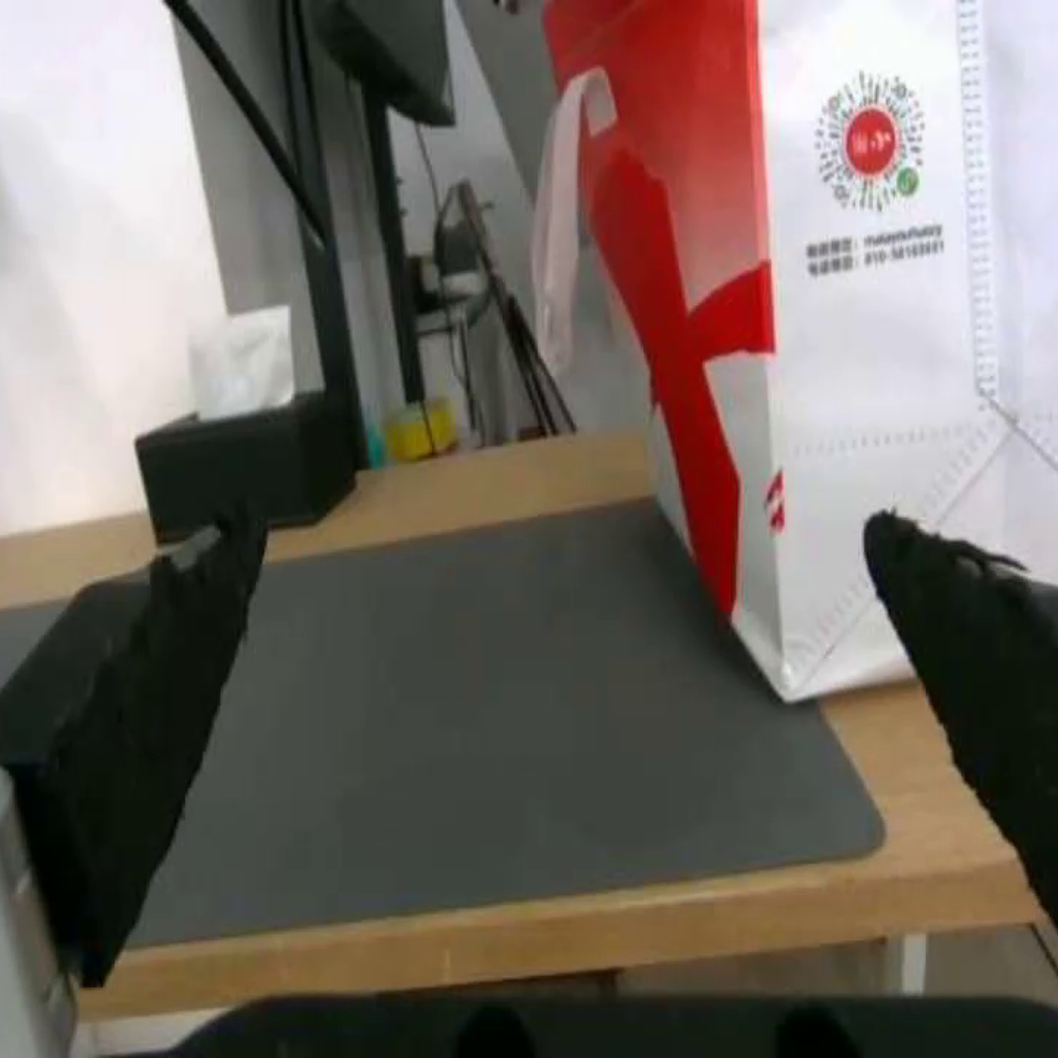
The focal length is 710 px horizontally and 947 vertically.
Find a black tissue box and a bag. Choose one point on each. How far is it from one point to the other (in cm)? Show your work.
Black tissue box: at (284, 460), depth ~ 75.4 cm
Bag: at (907, 262), depth ~ 31.6 cm
Difference in the image plane ~ 41.5 cm
Depth difference = 75.4 - 31.6 = 43.8 cm
Distance = sqrt(difference in the image plane**2 + depth difference**2) = sqrt(41.5**2 + 43.8**2) = 60.3 cm
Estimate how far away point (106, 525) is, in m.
0.933
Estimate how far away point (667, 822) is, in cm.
32.0
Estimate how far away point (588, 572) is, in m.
0.539
